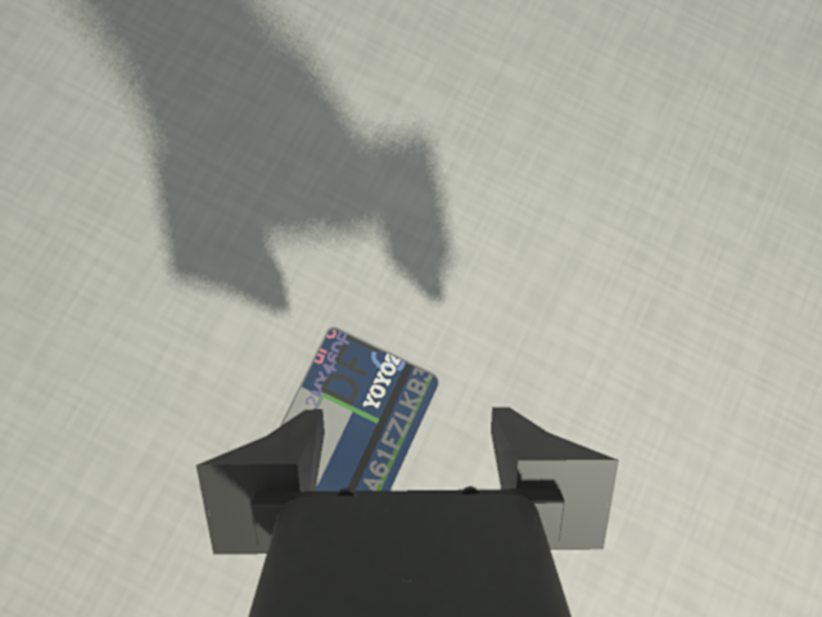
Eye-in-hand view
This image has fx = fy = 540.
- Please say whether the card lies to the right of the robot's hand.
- Nope
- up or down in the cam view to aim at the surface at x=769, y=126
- Up
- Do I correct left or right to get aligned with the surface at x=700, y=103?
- Right
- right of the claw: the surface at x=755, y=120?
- Yep
